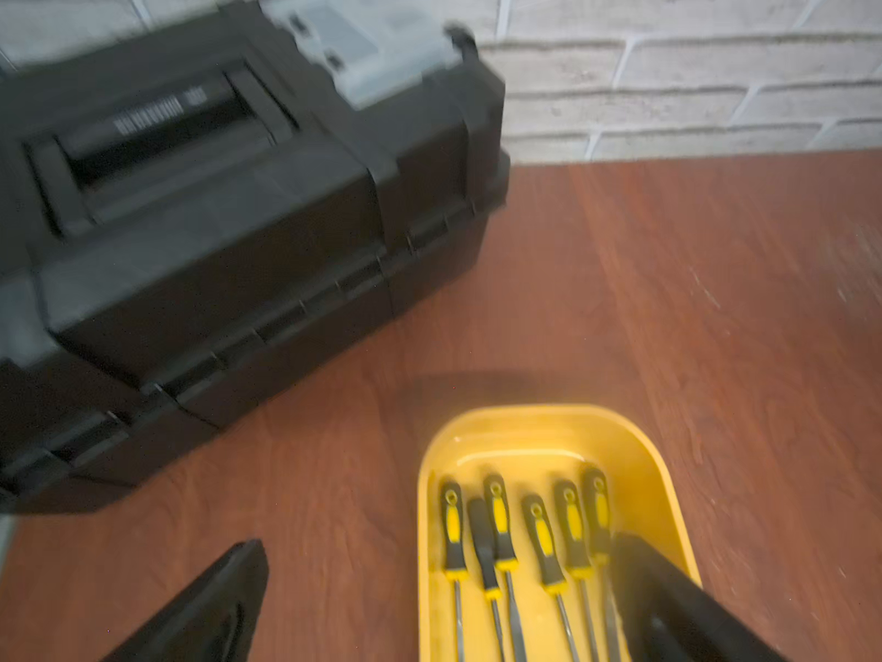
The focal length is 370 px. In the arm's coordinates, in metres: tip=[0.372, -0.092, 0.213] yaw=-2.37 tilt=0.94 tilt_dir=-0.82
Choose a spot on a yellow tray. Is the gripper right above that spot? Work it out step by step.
Yellow tray: at (538, 442)
Spot straight below the gripper: (433, 542)
Offset right in the image: about 0.087 m
Offset up in the image: about 0.068 m
Image right, in the arm's axes = (cos(yaw), sin(yaw)) = (cos(-2.37), sin(-2.37)) = (-0.717, -0.697)
Image up, in the arm's axes = (-sin(yaw), cos(yaw)) = (0.697, -0.717)
Move = offset right * image right + offset up * image up = 0.087 * (-0.717, -0.697) + 0.068 * (0.697, -0.717) = (-0.015, -0.109) m
Target = tip + move = (0.372, -0.092) + (-0.015, -0.109) = (0.357, -0.201) m
Length of the move = sqrt((-0.015)^2 + (-0.109)^2) = 0.110 m
Lined up (within 0.02 m)? 0.110 >= 0.02, so no
